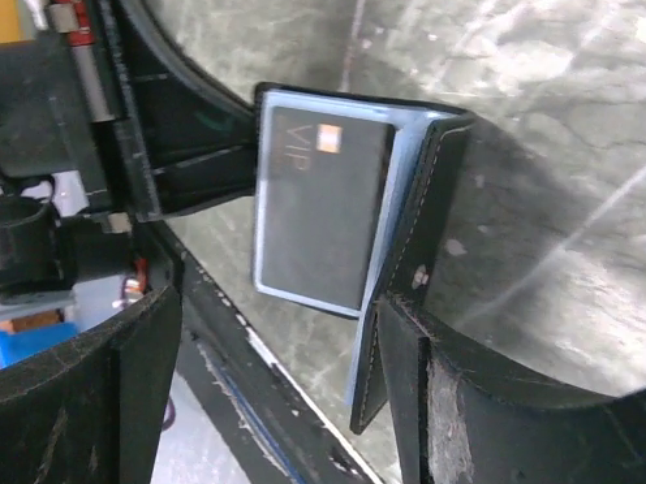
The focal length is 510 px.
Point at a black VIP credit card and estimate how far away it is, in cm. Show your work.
Pixel: (324, 172)
Endpoints: (258, 199), (378, 221)
Apparent size = √((378 - 258)² + (221 - 199)²) = 122 px
Physical size ≈ 5.6 cm
Distance from the camera = focal length · physical size / apparent size = 510 · 5.6 / 122 = 23.4 cm
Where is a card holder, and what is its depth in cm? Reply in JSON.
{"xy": [414, 247], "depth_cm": 18.8}
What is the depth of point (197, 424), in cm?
44.9
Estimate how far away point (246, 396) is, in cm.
36.3
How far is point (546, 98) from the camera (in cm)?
16.3
